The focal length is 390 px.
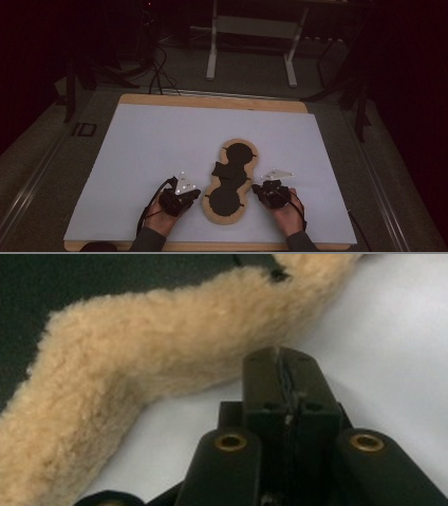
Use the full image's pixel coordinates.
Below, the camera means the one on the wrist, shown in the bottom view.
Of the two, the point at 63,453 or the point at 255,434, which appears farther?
the point at 63,453

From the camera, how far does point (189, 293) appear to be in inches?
4.07

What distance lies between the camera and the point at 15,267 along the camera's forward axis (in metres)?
0.10

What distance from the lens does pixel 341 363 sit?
0.12 meters

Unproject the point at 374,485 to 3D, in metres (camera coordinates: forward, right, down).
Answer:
(0.060, 0.023, 0.016)

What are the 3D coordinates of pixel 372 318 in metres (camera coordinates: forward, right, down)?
(0.126, 0.049, -0.020)

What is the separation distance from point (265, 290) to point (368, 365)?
0.04 m

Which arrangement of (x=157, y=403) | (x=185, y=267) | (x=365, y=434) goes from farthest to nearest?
(x=157, y=403) > (x=185, y=267) > (x=365, y=434)

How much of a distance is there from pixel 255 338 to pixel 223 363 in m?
0.01

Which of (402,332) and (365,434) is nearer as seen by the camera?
(365,434)

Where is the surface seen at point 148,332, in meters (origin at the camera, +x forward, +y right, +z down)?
(0.100, -0.019, -0.012)

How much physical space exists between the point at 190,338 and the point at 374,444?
0.05m

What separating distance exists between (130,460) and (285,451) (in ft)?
0.18

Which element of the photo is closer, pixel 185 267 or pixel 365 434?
pixel 365 434

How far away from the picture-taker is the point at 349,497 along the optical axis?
0.06 meters

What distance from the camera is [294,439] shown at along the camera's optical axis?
0.252 feet

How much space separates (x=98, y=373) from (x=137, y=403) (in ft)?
0.06

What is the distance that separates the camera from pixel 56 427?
95mm

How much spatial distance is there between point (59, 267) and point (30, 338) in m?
0.02

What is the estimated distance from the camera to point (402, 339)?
122 millimetres

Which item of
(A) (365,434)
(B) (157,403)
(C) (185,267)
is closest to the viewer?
(A) (365,434)

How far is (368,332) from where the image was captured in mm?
124

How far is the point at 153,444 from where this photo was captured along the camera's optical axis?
117mm
